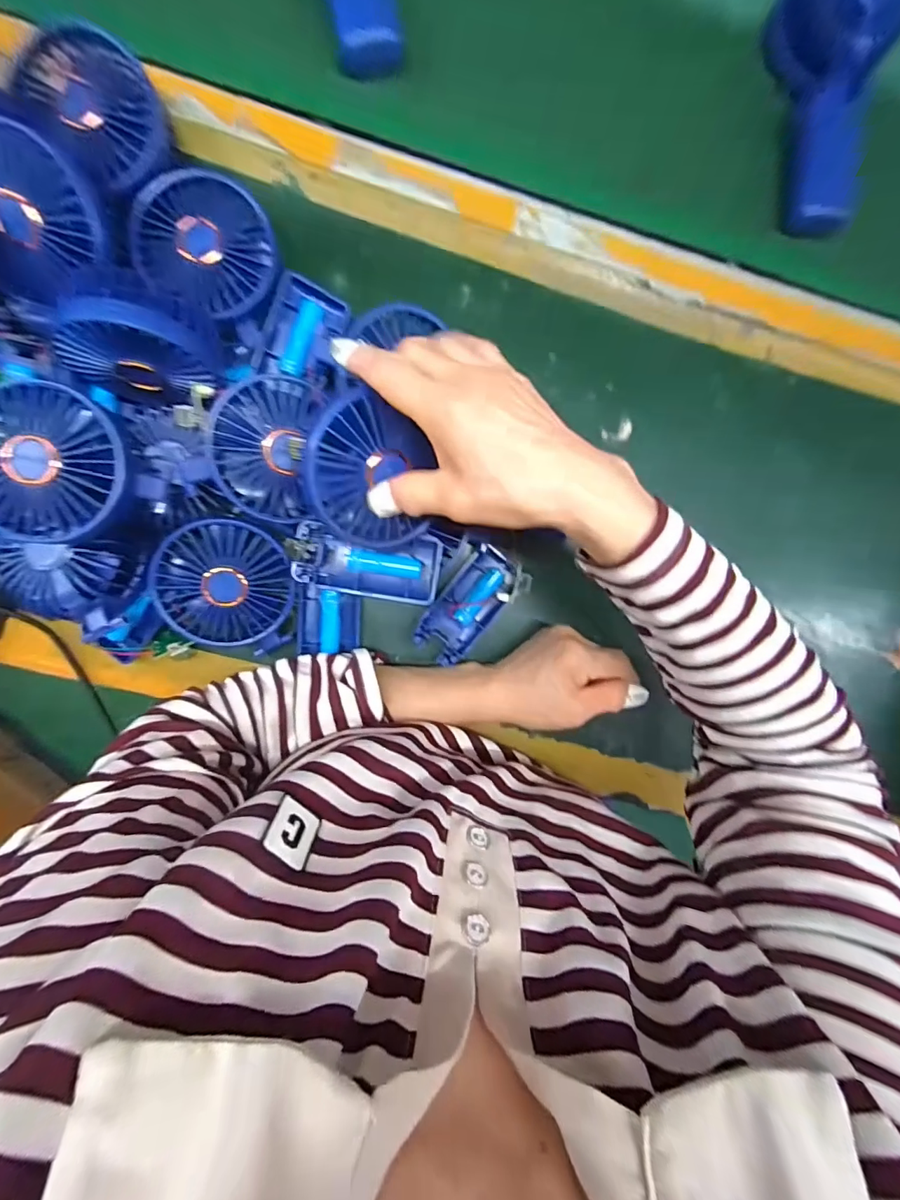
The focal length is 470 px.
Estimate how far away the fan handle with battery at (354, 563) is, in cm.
31.4
